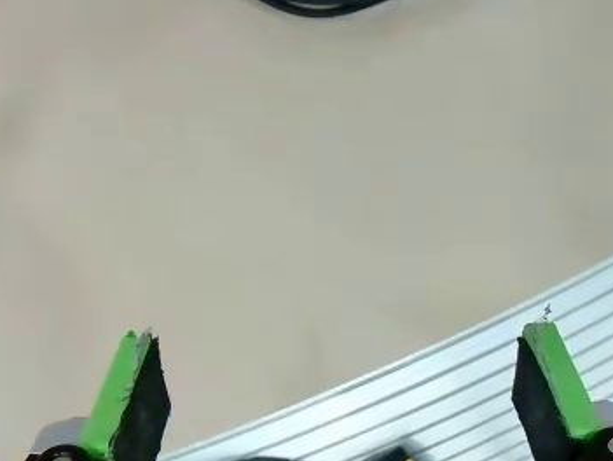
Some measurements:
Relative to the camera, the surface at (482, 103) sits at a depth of 30.3 centimeters.
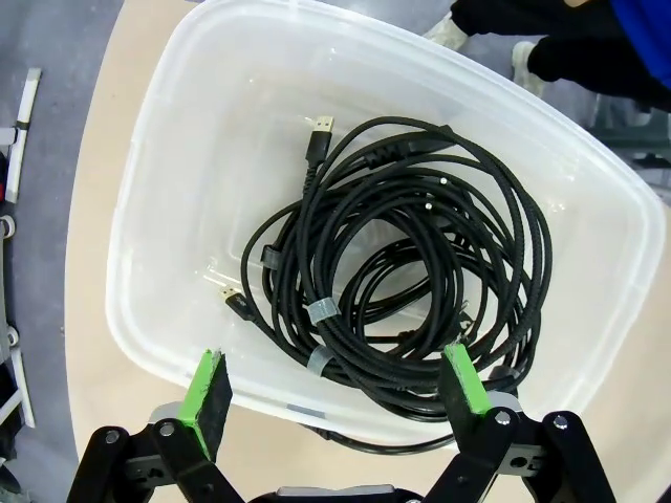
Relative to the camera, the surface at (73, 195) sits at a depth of 27.3 centimeters.
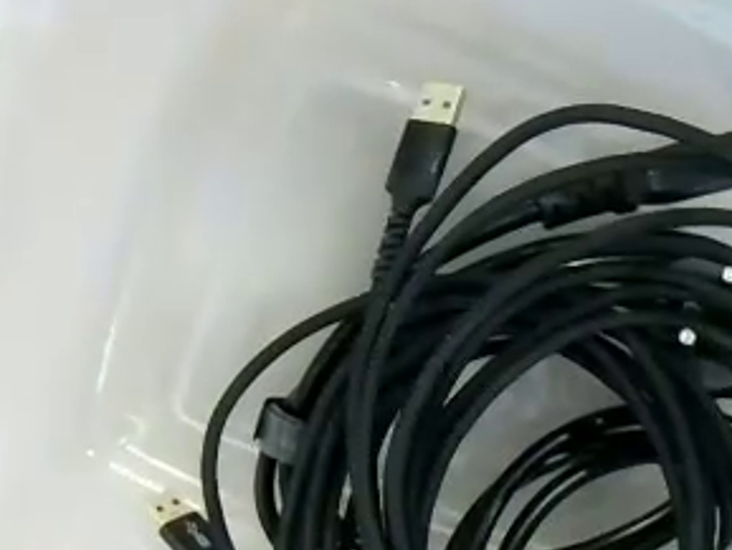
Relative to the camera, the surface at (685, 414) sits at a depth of 22.7 centimeters.
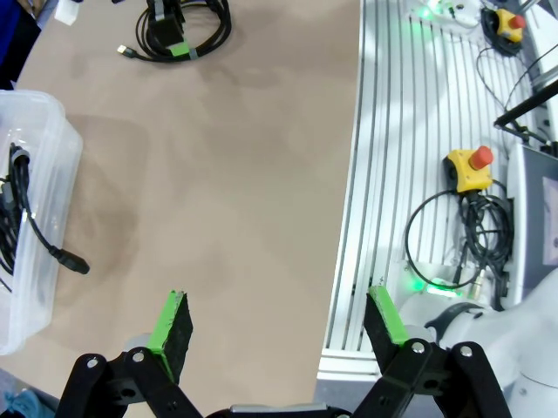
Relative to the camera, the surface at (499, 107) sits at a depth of 61.7 centimeters.
